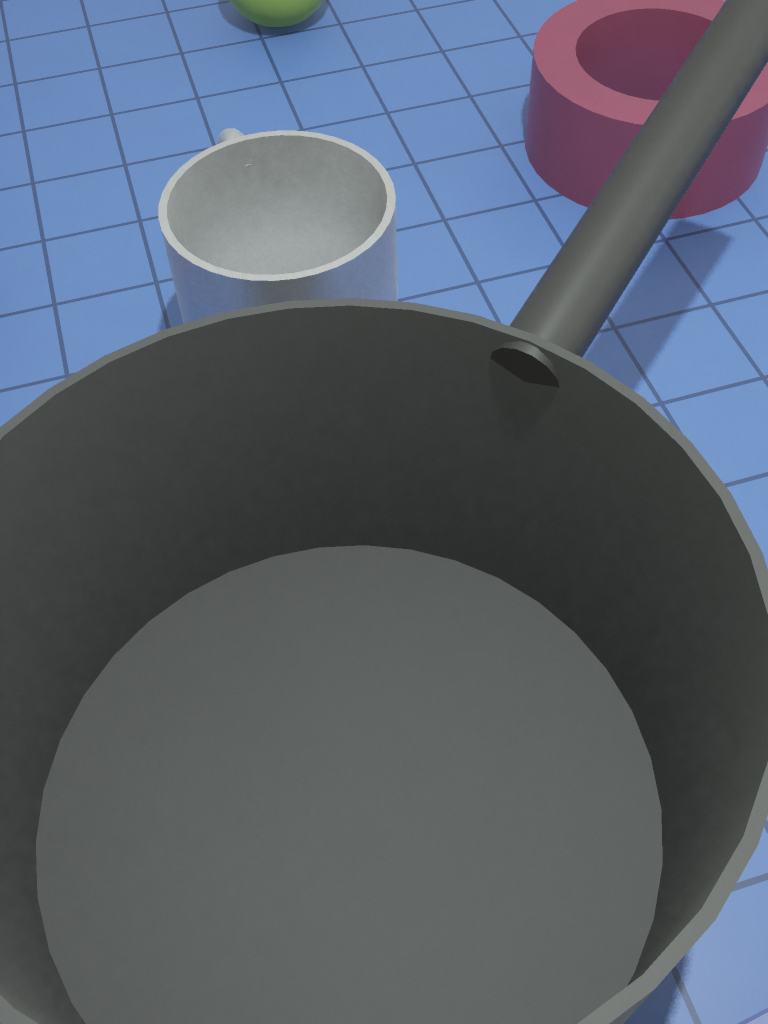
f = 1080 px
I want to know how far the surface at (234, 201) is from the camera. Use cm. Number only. 42.4
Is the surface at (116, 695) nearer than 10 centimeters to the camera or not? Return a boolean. false
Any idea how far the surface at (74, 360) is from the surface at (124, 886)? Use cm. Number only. 22.4
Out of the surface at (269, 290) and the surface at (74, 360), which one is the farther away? surface at (74, 360)
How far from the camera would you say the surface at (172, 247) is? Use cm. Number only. 37.0
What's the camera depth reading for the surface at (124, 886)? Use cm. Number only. 31.4
